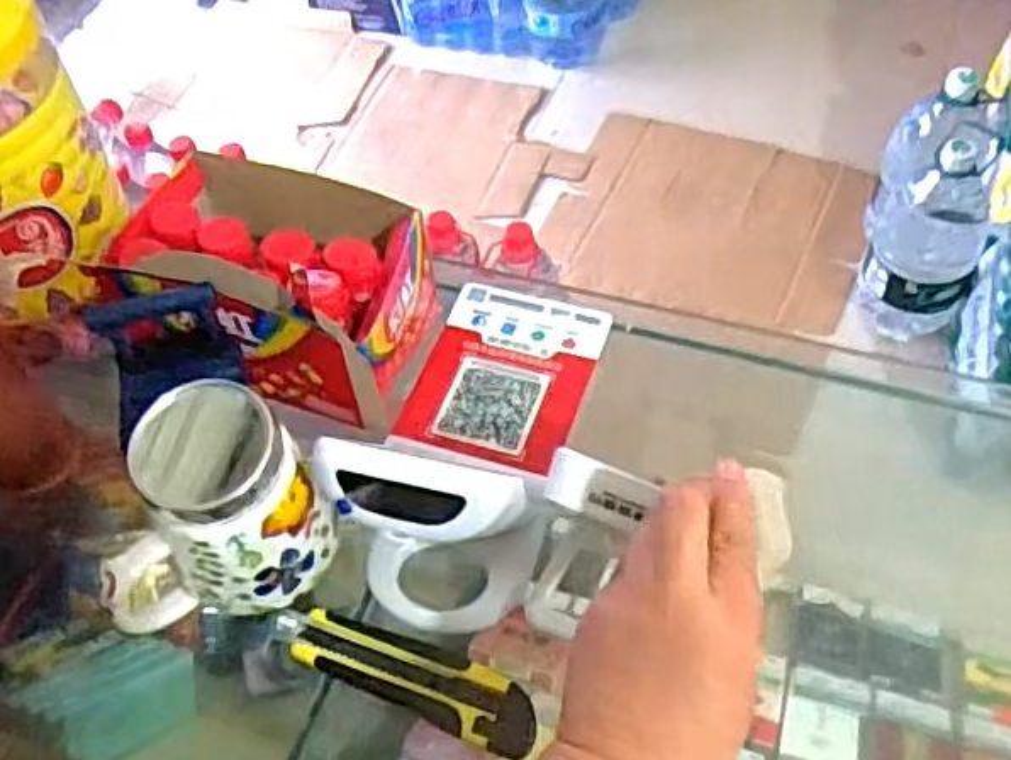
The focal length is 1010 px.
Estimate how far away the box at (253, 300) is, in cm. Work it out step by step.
Endpoints: (126, 224), (434, 339)
Actual size ≈ 21.2 cm
Apparent size = √((434 − 126)² + (339 − 224)²) = 329 px
Depth = focal length × actual size ÷ apparent size = 1010 × 21.2 ÷ 329 = 65.1 cm
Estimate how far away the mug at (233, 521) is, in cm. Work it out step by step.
Endpoints: (221, 379), (221, 613)
Actual size ≈ 12.4 cm
Apparent size = 613 − 379 = 234 px
Depth = focal length × actual size ÷ apparent size = 1010 × 12.4 ÷ 234 = 53.5 cm
